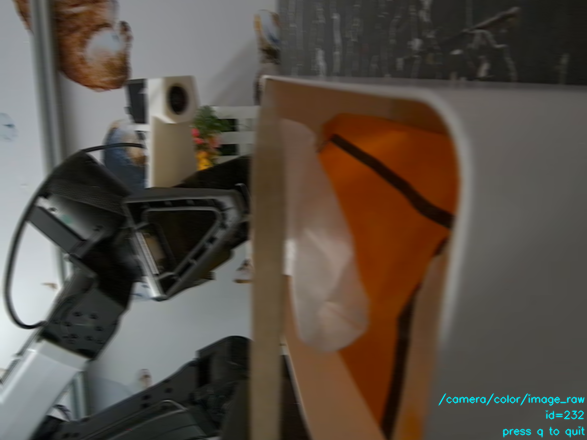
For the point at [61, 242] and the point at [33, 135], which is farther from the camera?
the point at [33, 135]
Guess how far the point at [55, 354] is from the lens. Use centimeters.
34.8 cm
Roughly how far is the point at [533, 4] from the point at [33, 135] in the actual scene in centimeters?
74.4 cm
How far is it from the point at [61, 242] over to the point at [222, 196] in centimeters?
18.1 cm
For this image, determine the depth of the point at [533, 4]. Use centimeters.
14.8 cm
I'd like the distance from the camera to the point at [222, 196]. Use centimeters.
22.7 cm
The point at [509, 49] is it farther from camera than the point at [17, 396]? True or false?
false
